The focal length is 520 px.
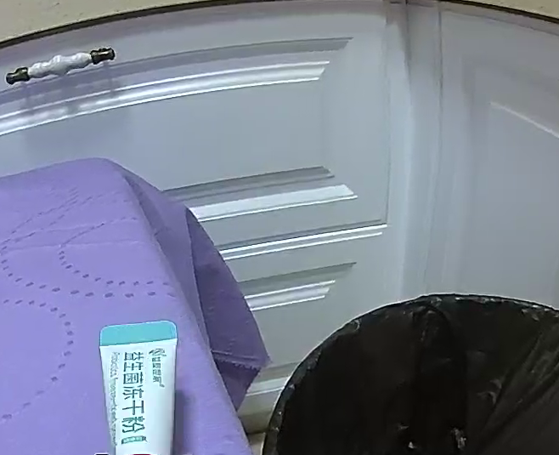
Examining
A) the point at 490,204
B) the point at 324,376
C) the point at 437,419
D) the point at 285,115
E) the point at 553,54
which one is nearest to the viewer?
the point at 324,376

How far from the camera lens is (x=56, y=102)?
54.7cm

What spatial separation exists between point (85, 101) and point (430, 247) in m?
0.478

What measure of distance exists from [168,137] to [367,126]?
255mm

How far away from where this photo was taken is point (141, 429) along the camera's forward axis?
0.118 meters

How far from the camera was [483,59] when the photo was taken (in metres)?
0.513

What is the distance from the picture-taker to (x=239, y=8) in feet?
1.835

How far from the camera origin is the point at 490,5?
460 mm

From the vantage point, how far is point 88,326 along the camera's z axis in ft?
0.696

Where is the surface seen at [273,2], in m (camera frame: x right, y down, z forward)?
(0.007, -0.259, 0.567)

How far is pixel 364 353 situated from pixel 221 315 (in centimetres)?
25.6

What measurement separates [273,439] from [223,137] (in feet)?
1.450

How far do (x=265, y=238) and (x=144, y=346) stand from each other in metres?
0.552

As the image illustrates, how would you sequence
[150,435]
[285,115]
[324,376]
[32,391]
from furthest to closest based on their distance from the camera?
[285,115] > [324,376] > [32,391] > [150,435]

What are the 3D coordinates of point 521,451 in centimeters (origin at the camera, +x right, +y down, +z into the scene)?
(18.3, 14.4, 32.5)

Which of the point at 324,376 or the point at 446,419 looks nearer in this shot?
the point at 324,376

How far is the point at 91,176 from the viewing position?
1.290ft

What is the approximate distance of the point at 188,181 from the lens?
2.085ft

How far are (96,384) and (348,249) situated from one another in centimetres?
59.3

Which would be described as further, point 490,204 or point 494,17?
point 490,204

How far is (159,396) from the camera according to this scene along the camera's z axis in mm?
131

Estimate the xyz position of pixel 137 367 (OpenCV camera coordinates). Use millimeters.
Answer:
(-40, 40, 141)

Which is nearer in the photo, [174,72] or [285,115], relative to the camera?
[174,72]
